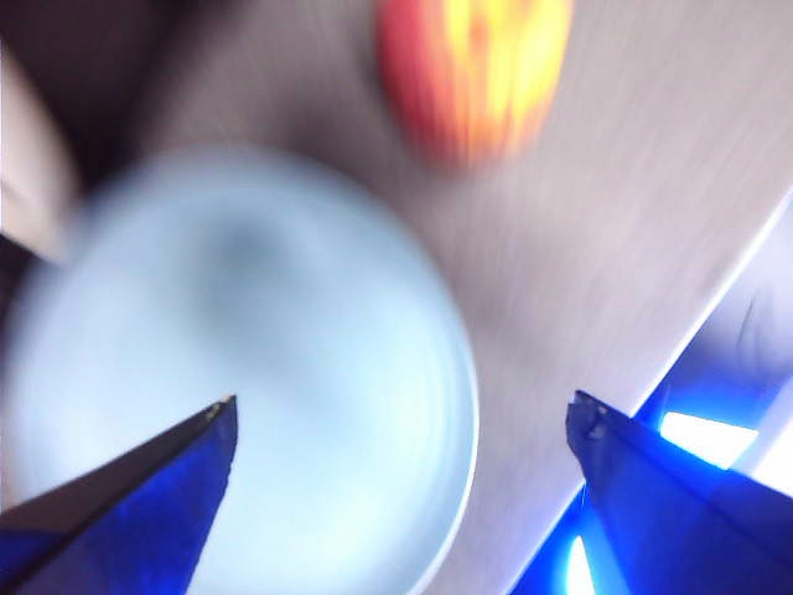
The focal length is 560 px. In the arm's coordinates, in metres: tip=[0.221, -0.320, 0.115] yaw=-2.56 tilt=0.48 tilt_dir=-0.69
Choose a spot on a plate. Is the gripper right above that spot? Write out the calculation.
Plate: pixel (249, 373)
Spot straight below the gripper: (443, 386)
Error right in the picture ≈ -0.084 m
Error up in the picture ≈ 0.005 m
Picture right, in the arm's axes = (cos(yaw), sin(yaw)) = (cos(-2.56), sin(-2.56)) = (-0.836, -0.549)
Picture up, in the arm's axes = (-sin(yaw), cos(yaw)) = (0.549, -0.836)
Move = error right · picture right + error up · picture up = -0.084 · (-0.836, -0.549) + 0.005 · (0.549, -0.836) = (0.073, 0.042) m
Goal = tip + move = (0.221, -0.320) + (0.073, 0.042) = (0.294, -0.278) m
Length of the move = √(0.073² + 0.042²) = 0.084 m
Lined up (within 0.02 m)? 0.084 ≥ 0.02, so no
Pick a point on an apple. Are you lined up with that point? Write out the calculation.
Apple: pixel (477, 68)
Spot straight below the gripper: (443, 386)
Error right in the picture ≈ 0.018 m
Error up in the picture ≈ 0.109 m
Picture right, in the arm's axes = (cos(yaw), sin(yaw)) = (cos(-2.56), sin(-2.56)) = (-0.836, -0.549)
Picture up, in the arm's axes = (-sin(yaw), cos(yaw)) = (0.549, -0.836)
Move = error right · picture right + error up · picture up = 0.018 · (-0.836, -0.549) + 0.109 · (0.549, -0.836) = (0.045, -0.101) m
Goal = tip + move = (0.221, -0.320) + (0.045, -0.101) = (0.266, -0.421) m
Length of the move = √(0.045² + (-0.101)²) = 0.111 m
Lined up (within 0.02 m)? 0.111 ≥ 0.02, so no
